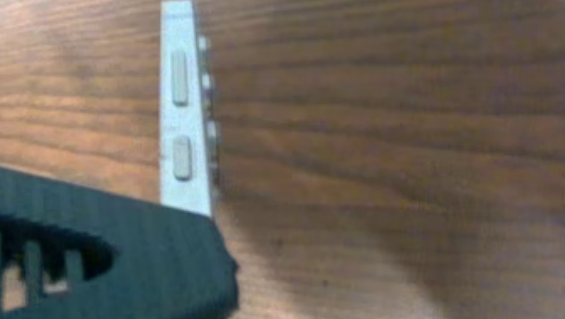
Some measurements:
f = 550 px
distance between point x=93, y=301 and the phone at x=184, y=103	0.064 m.
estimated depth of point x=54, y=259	0.067 m.
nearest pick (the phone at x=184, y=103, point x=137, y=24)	The phone at x=184, y=103.
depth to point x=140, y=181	0.272 m.
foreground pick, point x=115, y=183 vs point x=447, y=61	Point x=447, y=61.
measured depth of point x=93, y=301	0.061 m.
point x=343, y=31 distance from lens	0.238 m.
